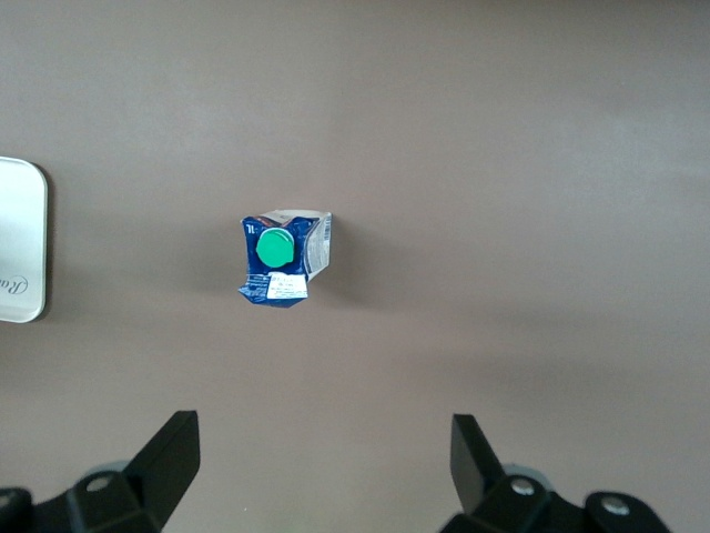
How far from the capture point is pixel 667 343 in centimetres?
58.5

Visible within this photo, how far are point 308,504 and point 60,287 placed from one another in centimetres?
47.3

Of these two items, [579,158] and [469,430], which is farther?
[579,158]

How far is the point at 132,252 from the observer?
1.889ft

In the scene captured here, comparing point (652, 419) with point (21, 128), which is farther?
point (652, 419)

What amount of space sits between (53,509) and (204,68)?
1.776ft

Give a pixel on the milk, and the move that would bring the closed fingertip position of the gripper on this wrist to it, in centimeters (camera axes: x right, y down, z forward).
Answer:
[283, 259], offset (-5.2, -6.7, 20.2)

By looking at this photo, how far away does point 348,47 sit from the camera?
1.726ft

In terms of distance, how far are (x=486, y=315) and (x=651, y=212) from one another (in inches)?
9.89

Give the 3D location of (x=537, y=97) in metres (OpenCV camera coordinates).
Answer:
(0.224, -0.213, 0.532)

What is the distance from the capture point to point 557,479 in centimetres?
62.4

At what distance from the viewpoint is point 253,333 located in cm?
59.3

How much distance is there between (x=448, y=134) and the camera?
54.2 centimetres

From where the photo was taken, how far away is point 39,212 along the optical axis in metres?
0.560

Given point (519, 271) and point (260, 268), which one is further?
point (519, 271)

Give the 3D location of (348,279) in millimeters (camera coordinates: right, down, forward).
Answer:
(-12, 15, 577)

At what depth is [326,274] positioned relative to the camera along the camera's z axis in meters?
0.577

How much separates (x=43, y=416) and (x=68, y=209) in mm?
309
